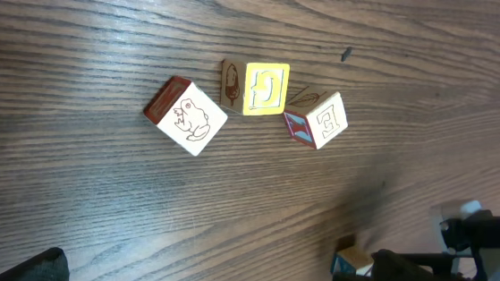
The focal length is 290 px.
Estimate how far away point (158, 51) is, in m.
0.17
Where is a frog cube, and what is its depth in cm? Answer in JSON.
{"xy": [182, 111], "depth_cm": 15.2}
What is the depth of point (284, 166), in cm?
23.9
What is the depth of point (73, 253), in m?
0.19
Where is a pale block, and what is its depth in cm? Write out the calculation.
Pixel: (314, 113)
Opposite edges: (290, 135), (340, 97)
Size in the image = √((340 - 290)² + (135 - 97)²) = 63 px
Physical size ≈ 4.4 cm
Distance = focal length × physical size / size in the image = 290 × 4.4 / 63 = 20.3 cm
